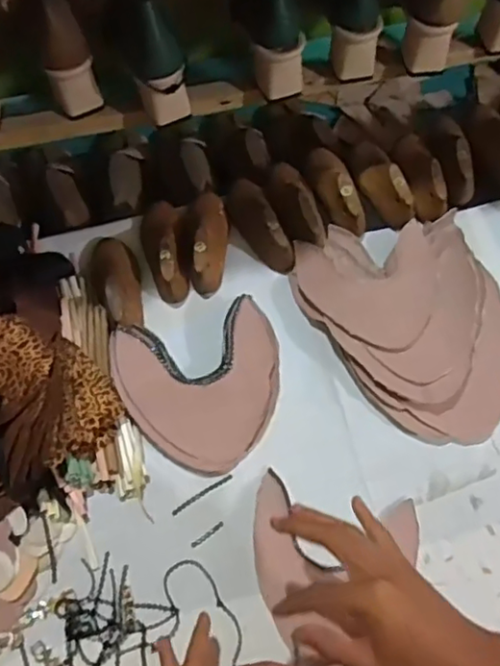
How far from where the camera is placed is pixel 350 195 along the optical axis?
0.70 meters

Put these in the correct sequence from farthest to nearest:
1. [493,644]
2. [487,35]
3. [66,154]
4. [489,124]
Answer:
[66,154] → [489,124] → [487,35] → [493,644]

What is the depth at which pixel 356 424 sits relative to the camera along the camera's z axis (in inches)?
25.44

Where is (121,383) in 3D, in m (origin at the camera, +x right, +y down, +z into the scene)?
(-0.134, 0.053, 0.627)

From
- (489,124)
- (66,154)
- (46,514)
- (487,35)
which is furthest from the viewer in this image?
(66,154)

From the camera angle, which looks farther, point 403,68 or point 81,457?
point 403,68

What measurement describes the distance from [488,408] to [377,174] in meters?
0.31

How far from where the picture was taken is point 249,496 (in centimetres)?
62.1

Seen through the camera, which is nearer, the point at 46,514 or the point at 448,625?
the point at 448,625

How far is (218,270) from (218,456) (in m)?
0.22

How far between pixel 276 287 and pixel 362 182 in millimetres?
176

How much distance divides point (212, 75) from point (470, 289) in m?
0.63

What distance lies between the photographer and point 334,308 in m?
0.67

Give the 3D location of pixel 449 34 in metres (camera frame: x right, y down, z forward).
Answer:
(0.222, -0.332, 0.654)

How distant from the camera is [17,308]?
0.64 m

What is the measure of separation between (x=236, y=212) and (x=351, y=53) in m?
0.22

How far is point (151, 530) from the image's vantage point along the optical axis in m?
0.61

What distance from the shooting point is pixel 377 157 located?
2.501ft

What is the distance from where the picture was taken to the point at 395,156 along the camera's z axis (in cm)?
75.0

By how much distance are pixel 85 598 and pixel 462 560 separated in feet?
1.22

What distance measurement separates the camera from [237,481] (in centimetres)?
62.7

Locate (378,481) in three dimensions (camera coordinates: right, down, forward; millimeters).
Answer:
(134, 155, 624)

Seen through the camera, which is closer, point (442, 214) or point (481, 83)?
point (442, 214)
